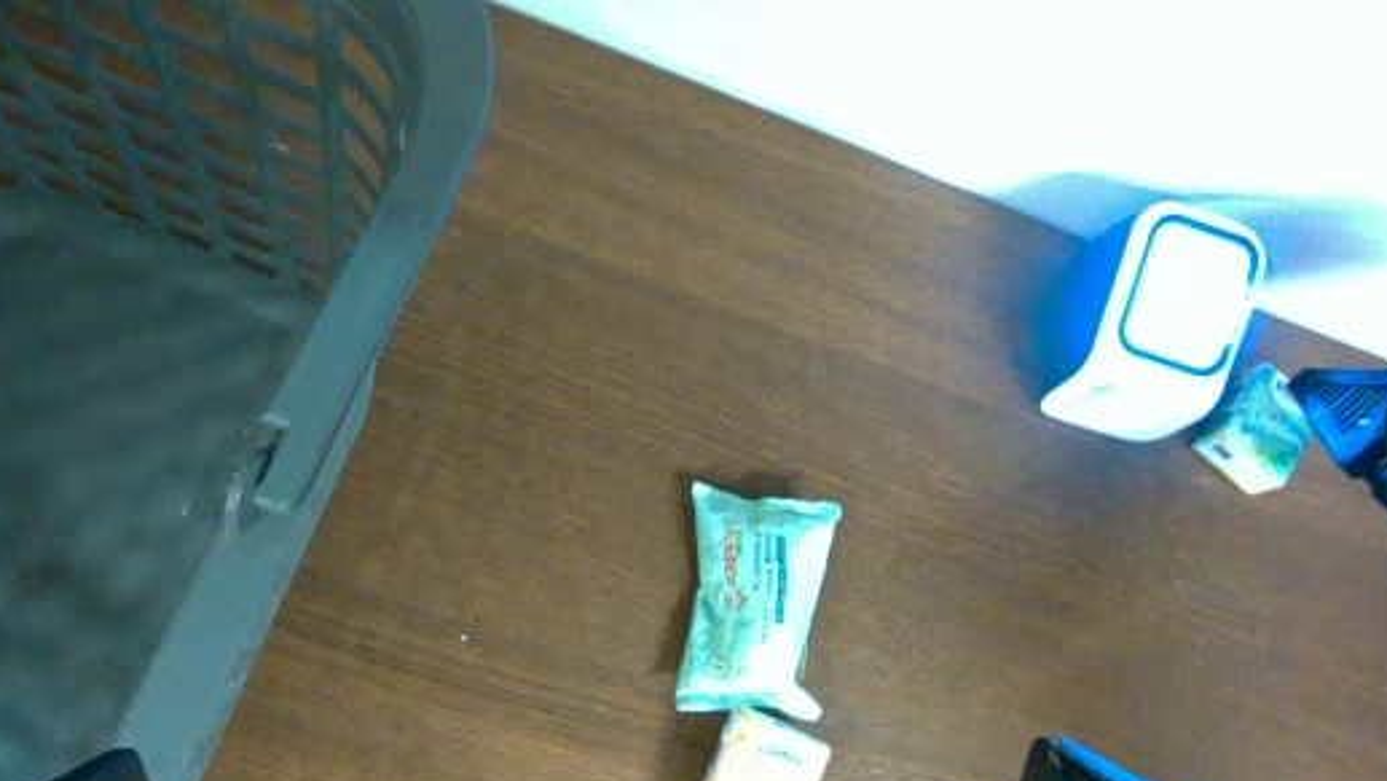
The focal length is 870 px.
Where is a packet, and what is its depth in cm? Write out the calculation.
Position in the image: (765, 538)
Opposite edges: (749, 705), (767, 501)
Apparent size = √((767 − 749)² + (705 − 501)²) = 205 px
True size ≈ 11.4 cm
Distance = focal length × true size ÷ apparent size = 870 × 11.4 ÷ 205 = 48.4 cm
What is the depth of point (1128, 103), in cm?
49.6
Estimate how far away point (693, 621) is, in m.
0.489
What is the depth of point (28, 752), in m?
0.416
